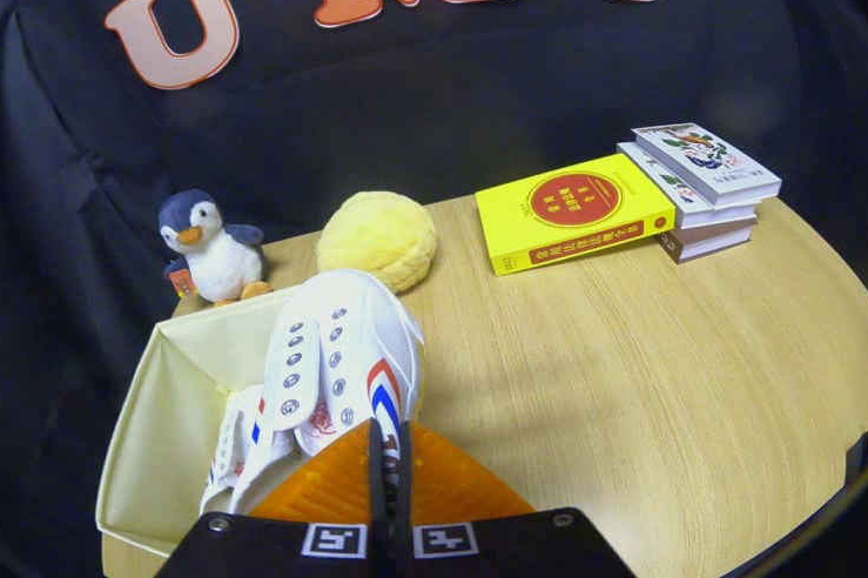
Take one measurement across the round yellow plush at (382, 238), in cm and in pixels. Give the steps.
Real span ≈ 15.0 cm
Edge pixels: (327, 224), (435, 253)
Span in pixels = √((435 − 327)² + (253 − 224)²) = 112 px
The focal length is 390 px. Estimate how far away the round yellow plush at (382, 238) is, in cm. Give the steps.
Distance = focal length × real span ÷ span in pixels = 390 × 15.0 ÷ 112 = 52.2 cm
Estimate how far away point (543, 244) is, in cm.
47.2
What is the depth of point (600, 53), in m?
0.535
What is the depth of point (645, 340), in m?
0.359
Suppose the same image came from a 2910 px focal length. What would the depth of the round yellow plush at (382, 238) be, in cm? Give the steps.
Distance = focal length × real span ÷ span in pixels = 2910 × 15.0 ÷ 112 = 389.7 cm
